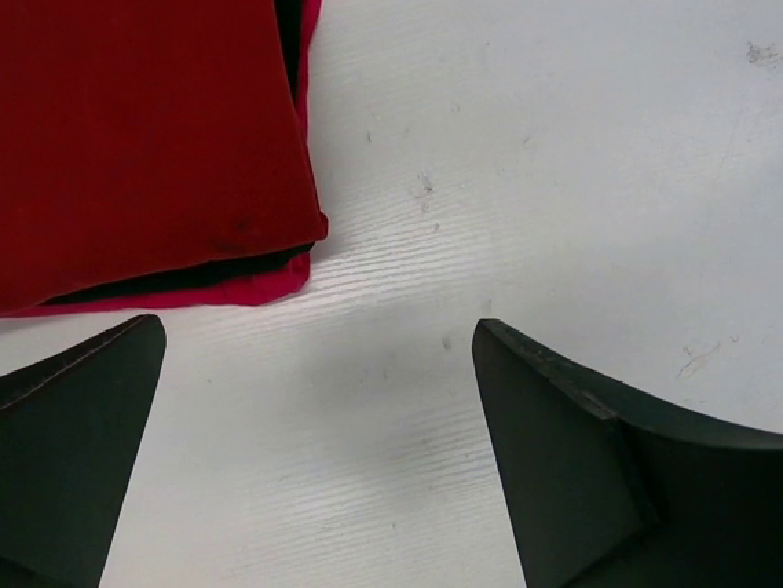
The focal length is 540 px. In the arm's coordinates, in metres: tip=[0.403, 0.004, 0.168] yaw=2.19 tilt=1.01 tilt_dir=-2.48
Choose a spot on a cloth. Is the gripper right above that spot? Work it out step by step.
Cloth: at (69, 112)
Spot straight below the gripper: (345, 329)
Gap right in the image ≈ -0.118 m
Gap up in the image ≈ 0.093 m
Image right, in the arm's axes = (cos(yaw), sin(yaw)) = (cos(2.19), sin(2.19)) = (-0.580, 0.814)
Image up, in the arm's axes = (-sin(yaw), cos(yaw)) = (-0.814, -0.580)
Move = gap right · image right + gap up · image up = -0.118 · (-0.580, 0.814) + 0.093 · (-0.814, -0.580) = (-0.007, -0.150) m
New position = tip + move = (0.403, 0.004) + (-0.007, -0.150) = (0.396, -0.146) m
Length of the move = √((-0.007)² + (-0.150)²) = 0.150 m
Lined up (within 0.02 m)? 0.150 ≥ 0.02, so no
